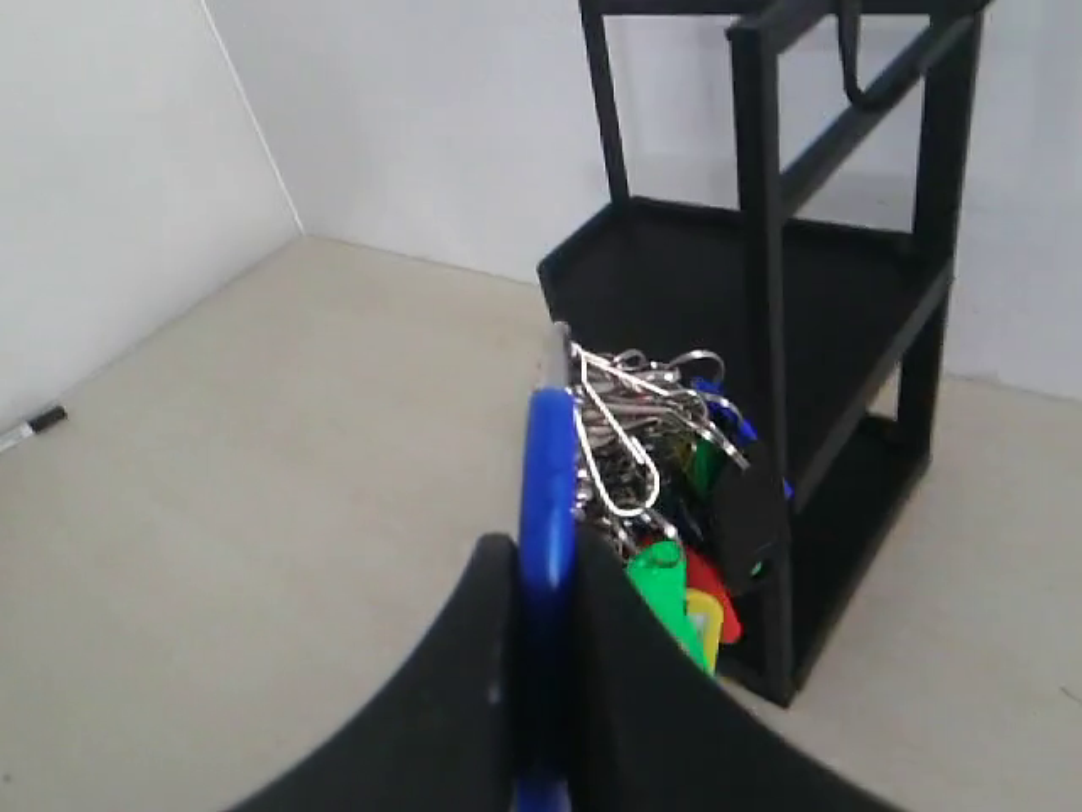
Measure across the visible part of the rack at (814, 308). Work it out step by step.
Actual size ≈ 25.0 cm
Edges: (549, 309), (940, 359)
Size in the image = √((940 - 549)² + (359 - 309)²) = 394 px
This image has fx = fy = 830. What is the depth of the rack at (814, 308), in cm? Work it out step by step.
Distance = focal length · actual size / size in the image = 830 · 25.0 / 394 = 52.7 cm
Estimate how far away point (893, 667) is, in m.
0.492
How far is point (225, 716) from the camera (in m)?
0.555
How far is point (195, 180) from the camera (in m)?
1.002
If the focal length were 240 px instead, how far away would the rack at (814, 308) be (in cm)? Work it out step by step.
Distance = focal length · actual size / size in the image = 240 · 25.0 / 394 = 15.2 cm
